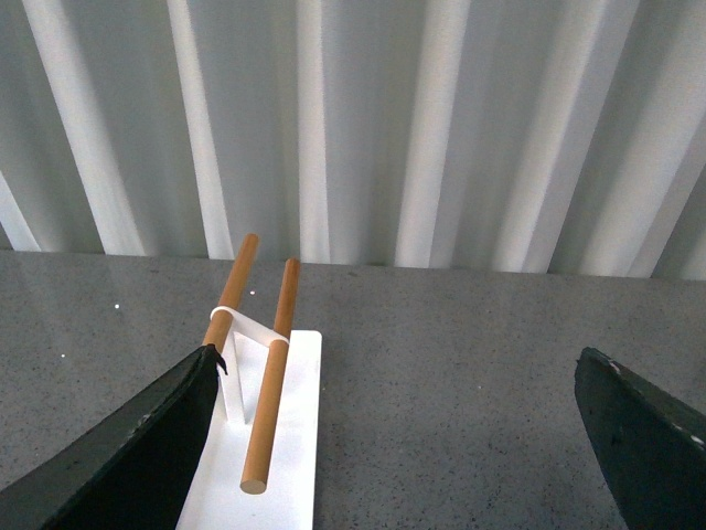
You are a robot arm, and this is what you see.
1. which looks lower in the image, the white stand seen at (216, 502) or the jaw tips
The white stand seen at (216, 502).
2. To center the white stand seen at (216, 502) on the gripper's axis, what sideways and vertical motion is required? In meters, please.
0.113 m left, 0.252 m down.
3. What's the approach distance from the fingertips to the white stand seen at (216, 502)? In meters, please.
0.125 m.
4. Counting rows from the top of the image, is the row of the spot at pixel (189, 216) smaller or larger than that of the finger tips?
Smaller.
